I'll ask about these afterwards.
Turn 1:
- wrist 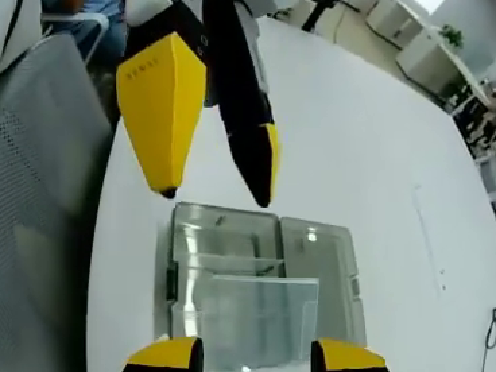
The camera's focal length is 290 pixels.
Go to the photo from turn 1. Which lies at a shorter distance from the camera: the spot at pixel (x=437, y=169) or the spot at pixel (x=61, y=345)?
the spot at pixel (x=61, y=345)

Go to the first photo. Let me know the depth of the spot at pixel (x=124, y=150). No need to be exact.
33 centimetres

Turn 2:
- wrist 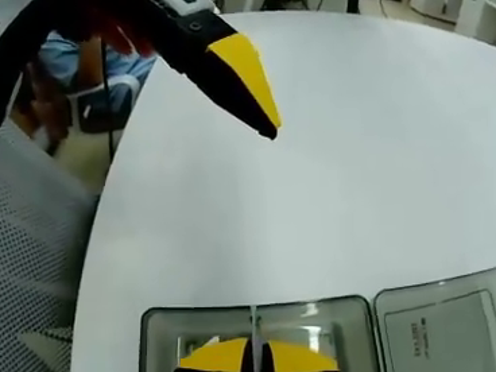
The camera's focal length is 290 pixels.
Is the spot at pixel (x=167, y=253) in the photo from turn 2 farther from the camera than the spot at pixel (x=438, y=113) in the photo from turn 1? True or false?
false

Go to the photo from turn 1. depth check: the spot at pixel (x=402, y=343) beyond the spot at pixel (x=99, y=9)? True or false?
false

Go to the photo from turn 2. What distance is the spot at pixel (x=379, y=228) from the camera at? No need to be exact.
20 centimetres

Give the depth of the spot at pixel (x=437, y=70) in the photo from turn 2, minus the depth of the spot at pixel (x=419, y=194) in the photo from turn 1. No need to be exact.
-18 centimetres

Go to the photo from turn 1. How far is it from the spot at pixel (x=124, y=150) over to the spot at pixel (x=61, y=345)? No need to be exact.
23 centimetres

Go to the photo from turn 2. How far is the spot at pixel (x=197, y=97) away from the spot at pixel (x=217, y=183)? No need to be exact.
14 centimetres

